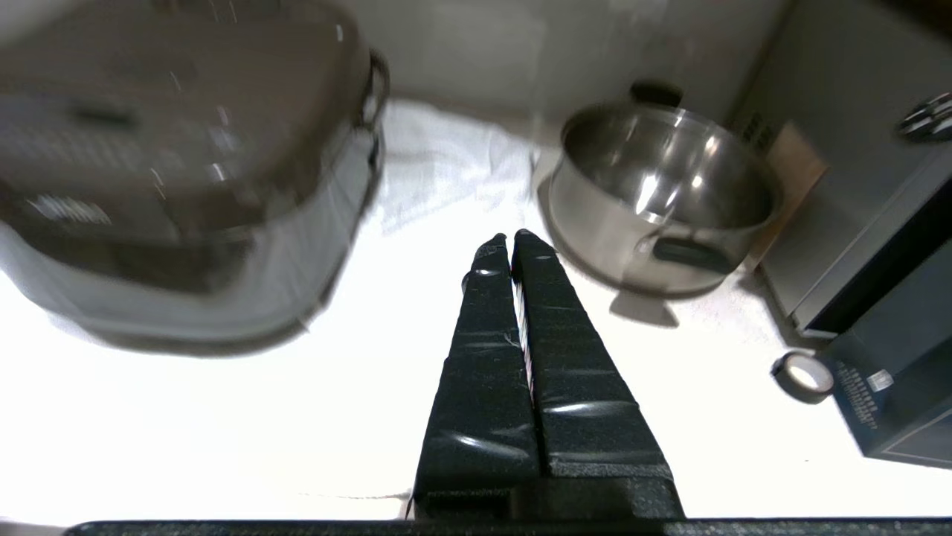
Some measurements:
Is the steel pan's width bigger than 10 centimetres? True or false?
True.
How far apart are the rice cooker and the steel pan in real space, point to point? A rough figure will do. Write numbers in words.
Fifty-three centimetres.
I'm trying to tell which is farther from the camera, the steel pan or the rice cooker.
The steel pan.
